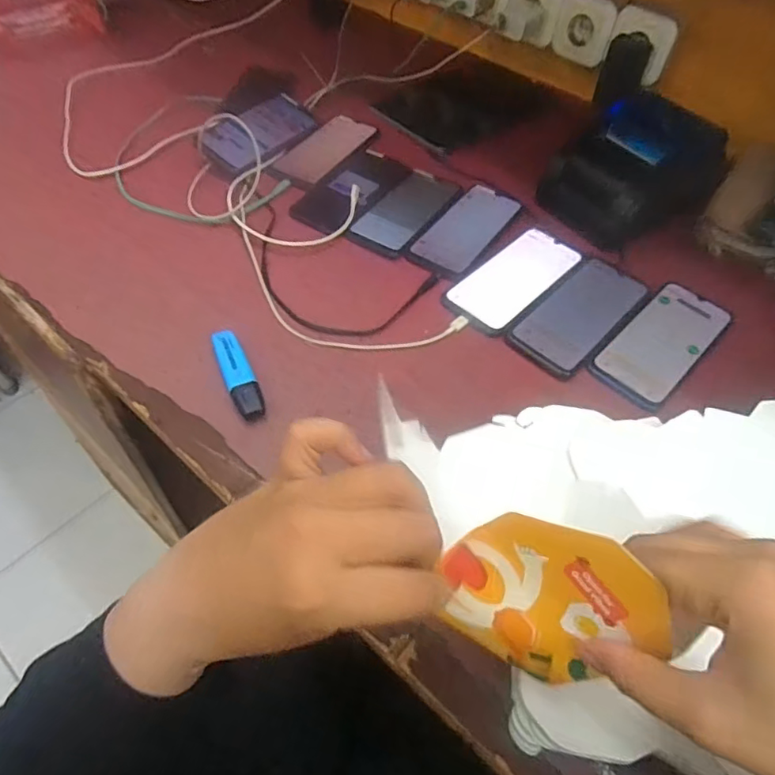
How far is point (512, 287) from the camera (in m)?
0.608
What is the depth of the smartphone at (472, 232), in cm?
65.9
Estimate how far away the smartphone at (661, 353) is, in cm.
56.4
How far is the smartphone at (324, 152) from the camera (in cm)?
74.5
